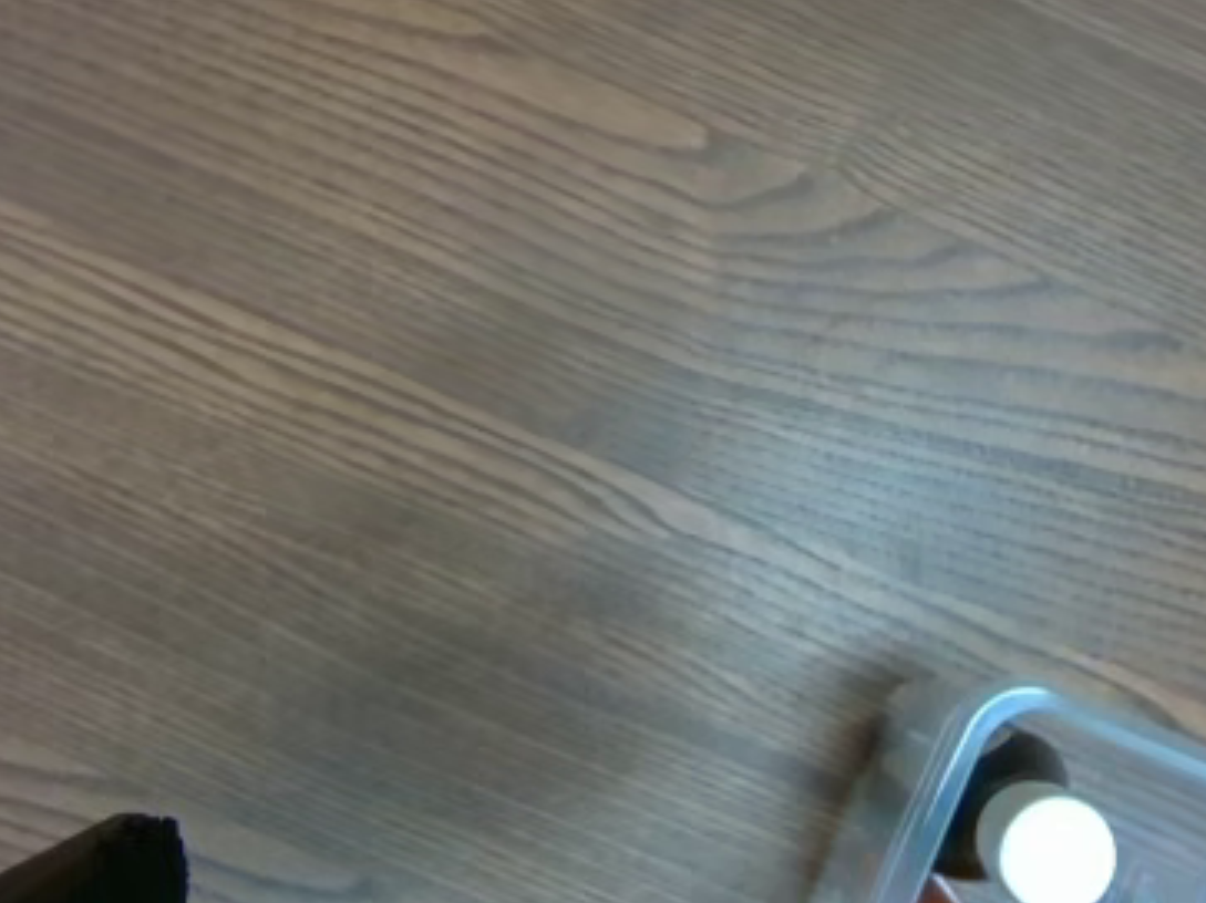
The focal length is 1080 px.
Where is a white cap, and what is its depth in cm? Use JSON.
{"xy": [1048, 848], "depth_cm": 26.3}
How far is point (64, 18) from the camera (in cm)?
36.2
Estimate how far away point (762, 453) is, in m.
0.38
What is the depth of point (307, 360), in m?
0.36
